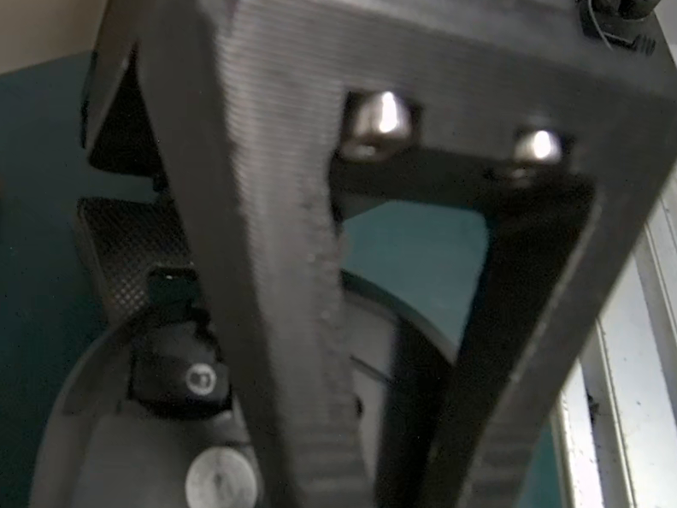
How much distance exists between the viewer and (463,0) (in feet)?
0.210

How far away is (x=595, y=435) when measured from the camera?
0.602ft

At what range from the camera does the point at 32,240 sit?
147 millimetres

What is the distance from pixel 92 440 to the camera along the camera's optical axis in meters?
0.068

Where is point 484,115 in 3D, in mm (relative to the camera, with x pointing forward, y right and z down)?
(65, 14, -13)

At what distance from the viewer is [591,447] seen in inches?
7.12

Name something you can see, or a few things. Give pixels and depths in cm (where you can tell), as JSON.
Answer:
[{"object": "small black block", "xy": [185, 372]}, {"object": "black mouse", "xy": [111, 499], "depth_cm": 6.5}]

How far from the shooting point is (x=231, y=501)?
0.228ft

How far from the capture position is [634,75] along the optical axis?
0.233ft

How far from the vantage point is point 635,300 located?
0.224 metres

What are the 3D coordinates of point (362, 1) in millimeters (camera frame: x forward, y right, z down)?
(58, 2, -23)
